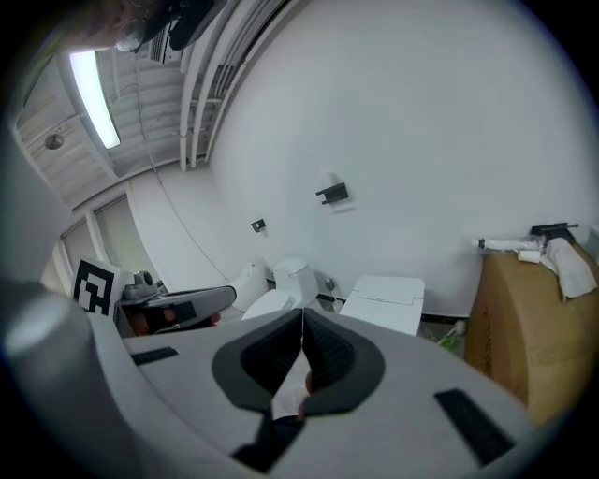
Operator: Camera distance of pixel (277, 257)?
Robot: The camera is 67.5 inches from pixel (277, 257).
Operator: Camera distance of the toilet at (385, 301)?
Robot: The camera is 22.4 inches from the toilet at (385, 301).
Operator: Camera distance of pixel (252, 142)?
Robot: The camera is 42.4 inches from pixel (252, 142).
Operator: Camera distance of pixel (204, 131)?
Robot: The camera is 64.2 inches from pixel (204, 131).
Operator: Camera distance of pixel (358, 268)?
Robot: The camera is 37.9 inches from pixel (358, 268).
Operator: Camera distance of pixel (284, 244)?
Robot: The camera is 57.7 inches from pixel (284, 244).
